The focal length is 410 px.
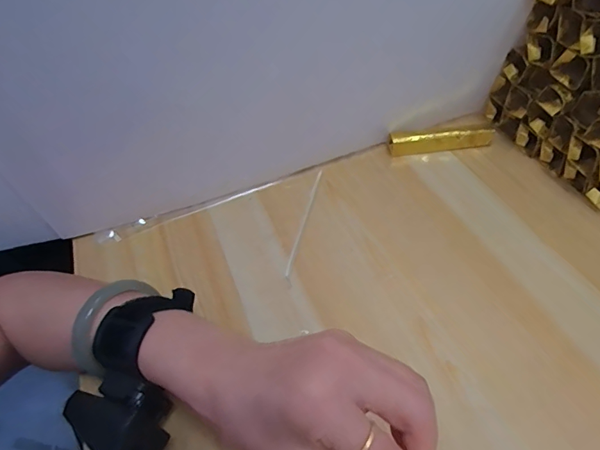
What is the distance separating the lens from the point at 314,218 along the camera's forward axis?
39.3cm

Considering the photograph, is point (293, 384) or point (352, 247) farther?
point (352, 247)

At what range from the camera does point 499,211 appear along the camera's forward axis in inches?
15.63

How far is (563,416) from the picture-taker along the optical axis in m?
0.273

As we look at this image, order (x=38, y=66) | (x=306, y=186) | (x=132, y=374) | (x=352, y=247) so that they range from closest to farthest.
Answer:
(x=132, y=374) → (x=38, y=66) → (x=352, y=247) → (x=306, y=186)

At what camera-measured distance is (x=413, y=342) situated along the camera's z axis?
0.307 metres

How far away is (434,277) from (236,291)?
0.170 m

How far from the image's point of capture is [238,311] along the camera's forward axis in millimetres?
334

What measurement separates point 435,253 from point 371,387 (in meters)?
0.220

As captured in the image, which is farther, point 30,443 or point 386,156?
point 30,443

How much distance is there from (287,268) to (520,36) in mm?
327

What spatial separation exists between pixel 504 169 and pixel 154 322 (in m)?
0.371

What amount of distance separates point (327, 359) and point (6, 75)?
27.5 cm

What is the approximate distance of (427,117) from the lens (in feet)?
1.501

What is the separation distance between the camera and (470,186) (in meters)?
0.419

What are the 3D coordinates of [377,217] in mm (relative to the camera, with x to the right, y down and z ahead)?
(76, -7, 400)

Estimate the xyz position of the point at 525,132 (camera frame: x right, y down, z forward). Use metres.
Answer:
(0.242, -0.100, 0.438)

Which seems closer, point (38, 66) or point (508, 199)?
point (38, 66)

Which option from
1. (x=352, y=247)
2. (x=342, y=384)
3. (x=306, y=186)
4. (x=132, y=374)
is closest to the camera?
(x=342, y=384)

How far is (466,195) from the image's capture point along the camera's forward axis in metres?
0.413

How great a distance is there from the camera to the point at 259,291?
34.4 centimetres

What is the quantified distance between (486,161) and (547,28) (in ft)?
0.432

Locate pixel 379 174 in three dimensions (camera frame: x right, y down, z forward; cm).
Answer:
(8.5, -5.5, 43.8)
